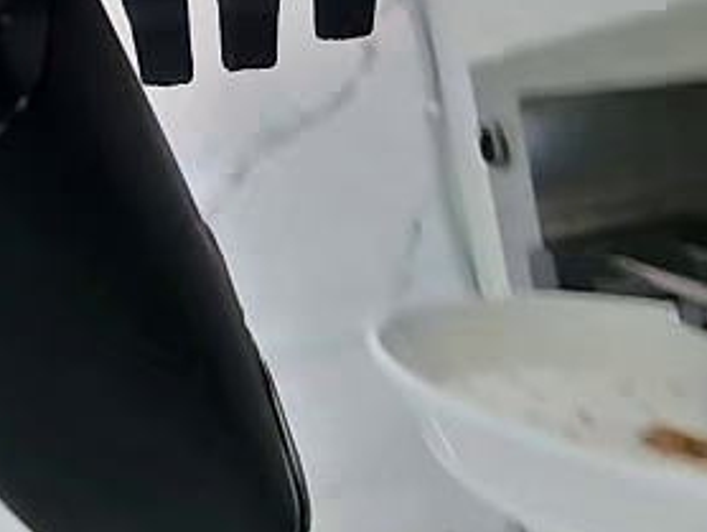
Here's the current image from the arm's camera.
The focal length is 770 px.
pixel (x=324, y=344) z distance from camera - 54.6 cm
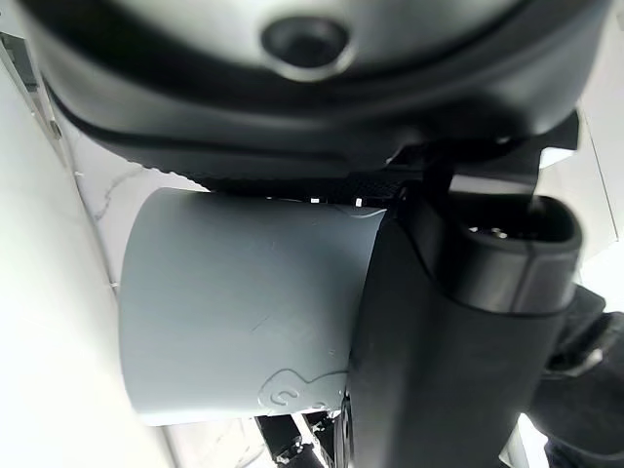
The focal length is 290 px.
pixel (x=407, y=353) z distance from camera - 6.1 cm
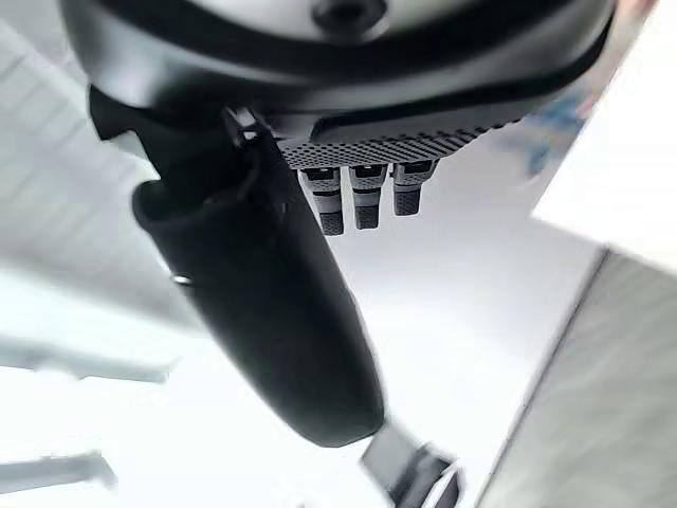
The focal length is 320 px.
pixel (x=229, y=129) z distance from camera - 5.3 cm
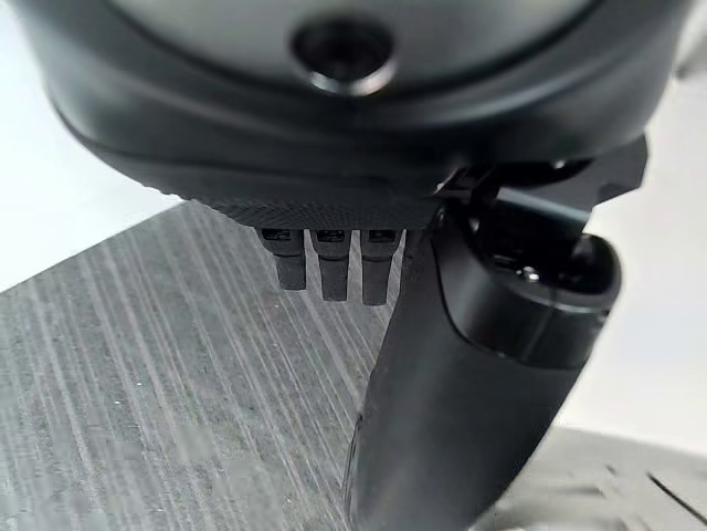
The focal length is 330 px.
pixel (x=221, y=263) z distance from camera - 56.4 cm
